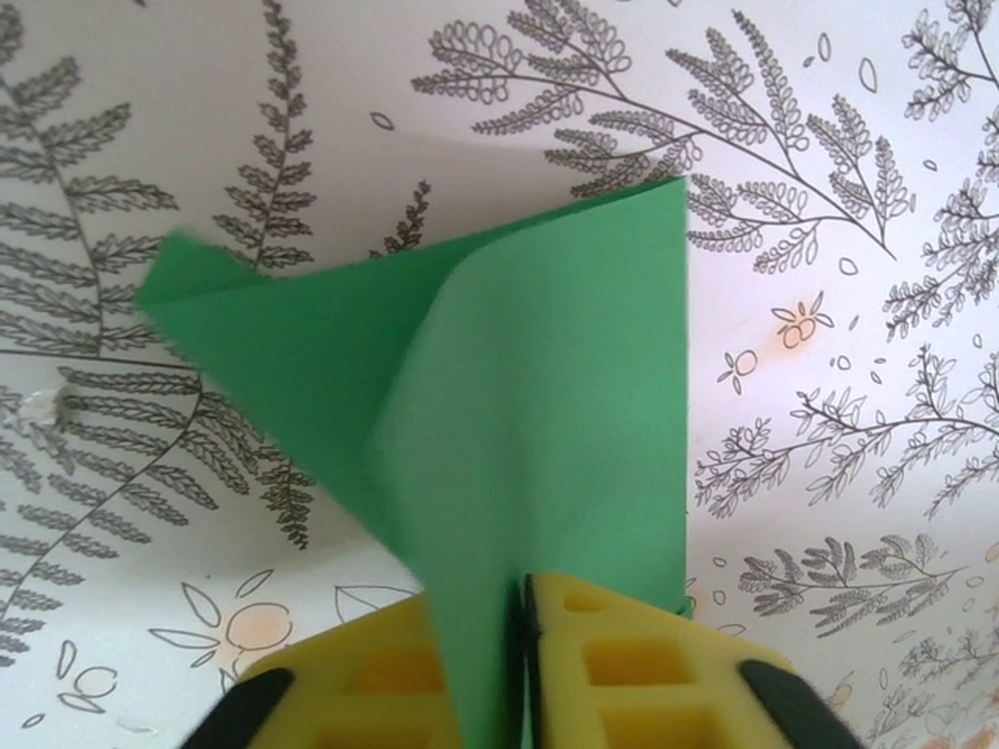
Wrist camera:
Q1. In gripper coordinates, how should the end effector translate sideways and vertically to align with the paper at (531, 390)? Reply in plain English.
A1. In the gripper's frame, pointing the fingers straight at the paper at (531, 390) calls for a shift of 2 millimetres to the right and 26 millimetres up.

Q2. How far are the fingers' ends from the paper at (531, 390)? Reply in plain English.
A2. Measured at the fingertips, my distance to the paper at (531, 390) is 32 millimetres.

